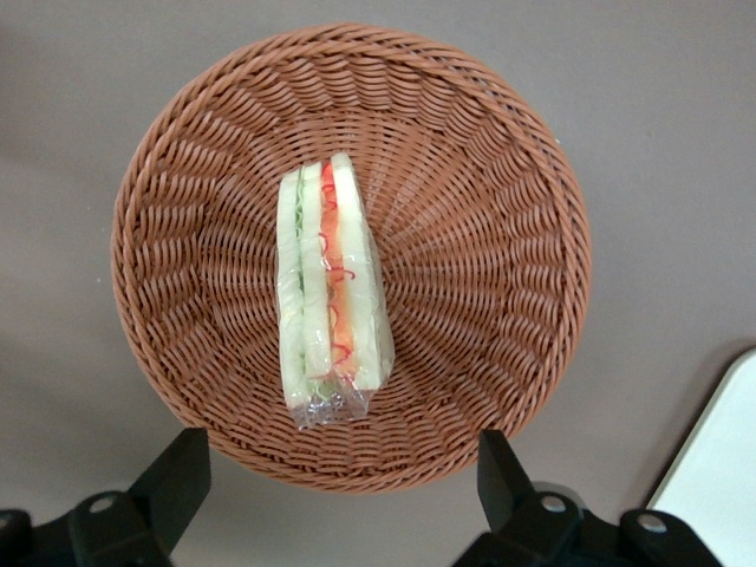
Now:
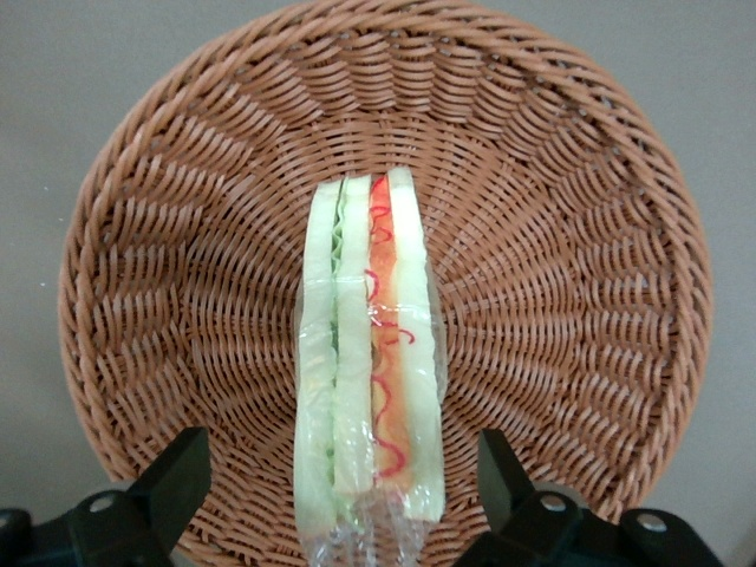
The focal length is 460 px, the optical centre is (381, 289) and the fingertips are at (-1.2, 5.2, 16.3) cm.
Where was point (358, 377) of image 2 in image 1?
[315, 304]
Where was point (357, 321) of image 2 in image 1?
[315, 269]
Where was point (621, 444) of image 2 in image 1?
[541, 339]
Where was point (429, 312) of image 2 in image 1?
[364, 256]
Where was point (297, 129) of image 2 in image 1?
[262, 134]
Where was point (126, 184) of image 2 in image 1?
[145, 197]
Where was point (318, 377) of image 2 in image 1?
[290, 308]
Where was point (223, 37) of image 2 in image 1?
[194, 80]
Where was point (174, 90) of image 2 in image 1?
[166, 124]
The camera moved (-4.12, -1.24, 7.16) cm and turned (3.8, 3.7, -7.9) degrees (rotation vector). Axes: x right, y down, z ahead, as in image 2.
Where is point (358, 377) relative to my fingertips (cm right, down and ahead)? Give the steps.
In image 1: (315, 304)
Lens distortion: small
With the camera's turn undone = (315, 304) rotated by (-3.8, -3.7, 7.9) degrees = (281, 323)
Disparity in x = 281 - 358 = -77 px
Pixels from centre = 281 - 381 = -100 px
Depth = (focal length × move right - pixels from centre × move ahead) / disparity = (460 × (-4.12) - (-100) × 7.16) / (-77) = (-1895.2 - (-716)) / (-77) = -1179.2 / (-77) = 15.3 cm
Right of the camera = (x - centre x) × depth / focal length = (358 - 381) × 15.3 / 460 = -0.8 cm
Down from the camera = (y - centre y) × depth / focal length = (377 - 289) × 15.3 / 460 = 2.9 cm
Offset = (right, down, depth) - fingertips = (-0.8, 2.9, 15.3) - (-1.2, 5.2, 16.3) = (0.4, -2.3, -1.0) cm
Is that point where the fingertips would close? no
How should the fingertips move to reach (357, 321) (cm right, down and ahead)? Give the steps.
In image 1: (315, 269)
Lens distortion: small
With the camera's turn undone = (315, 269) rotated by (-3.8, -3.7, 7.9) degrees = (286, 288)
Disparity in x = 286 - 357 = -71 px
Pixels from centre = 286 - 381 = -95 px
Depth = (focal length × move right - pixels from centre × move ahead) / disparity = (460 × (-4.12) - (-95) × 7.16) / (-71) = (-1895.2 - (-680.2)) / (-71) = -1215 / (-71) = 17.1 cm
Right of the camera = (x - centre x) × depth / focal length = (357 - 381) × 17.1 / 460 = -0.9 cm
Down from the camera = (y - centre y) × depth / focal length = (321 - 289) × 17.1 / 460 = 1.2 cm
Offset = (right, down, depth) - fingertips = (-0.9, 1.2, 17.1) - (-1.2, 5.2, 16.3) = (0.3, -4.0, 0.8) cm
Is that point where the fingertips would close? no
